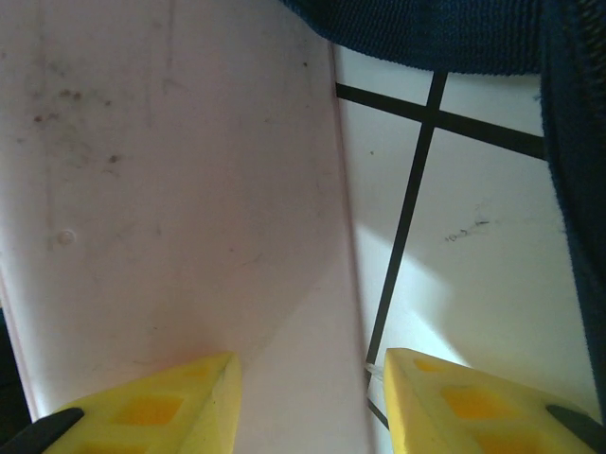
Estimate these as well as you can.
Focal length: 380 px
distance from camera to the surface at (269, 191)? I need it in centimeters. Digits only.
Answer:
10.2
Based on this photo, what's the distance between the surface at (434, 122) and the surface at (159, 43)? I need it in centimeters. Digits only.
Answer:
6.6
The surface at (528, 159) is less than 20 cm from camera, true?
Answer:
Yes.
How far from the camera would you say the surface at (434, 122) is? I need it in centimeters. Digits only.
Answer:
8.8
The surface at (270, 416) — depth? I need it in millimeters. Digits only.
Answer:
111
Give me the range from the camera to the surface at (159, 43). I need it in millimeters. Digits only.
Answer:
84
